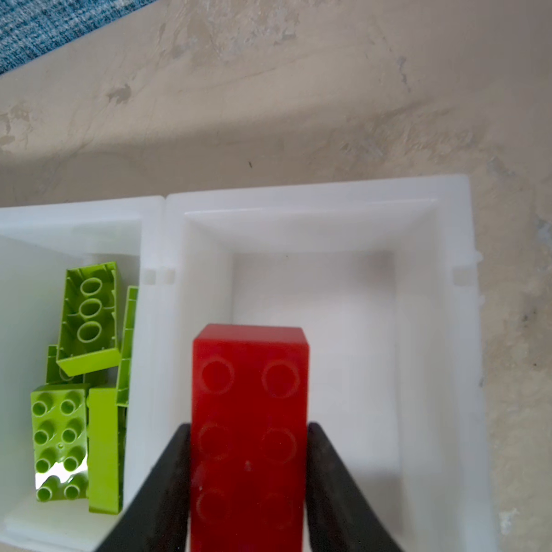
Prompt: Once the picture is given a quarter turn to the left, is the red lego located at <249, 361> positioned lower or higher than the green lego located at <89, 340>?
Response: higher

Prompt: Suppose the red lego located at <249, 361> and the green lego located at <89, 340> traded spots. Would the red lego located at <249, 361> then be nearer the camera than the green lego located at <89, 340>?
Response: no

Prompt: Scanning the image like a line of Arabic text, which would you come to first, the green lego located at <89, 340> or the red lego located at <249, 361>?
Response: the red lego

